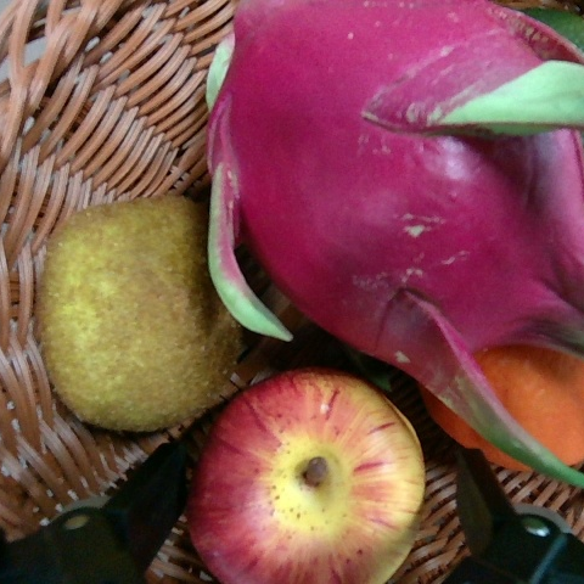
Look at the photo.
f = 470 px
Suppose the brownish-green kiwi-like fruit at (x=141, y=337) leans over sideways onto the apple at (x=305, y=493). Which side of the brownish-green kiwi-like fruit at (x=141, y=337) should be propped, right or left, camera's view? right
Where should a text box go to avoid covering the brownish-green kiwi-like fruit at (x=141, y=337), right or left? right
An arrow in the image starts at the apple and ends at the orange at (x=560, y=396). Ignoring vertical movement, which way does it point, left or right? right
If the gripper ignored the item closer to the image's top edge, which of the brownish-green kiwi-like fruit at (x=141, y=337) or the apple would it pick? the apple
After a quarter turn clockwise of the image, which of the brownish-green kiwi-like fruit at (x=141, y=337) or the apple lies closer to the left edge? the apple
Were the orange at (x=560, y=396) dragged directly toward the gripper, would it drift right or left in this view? left
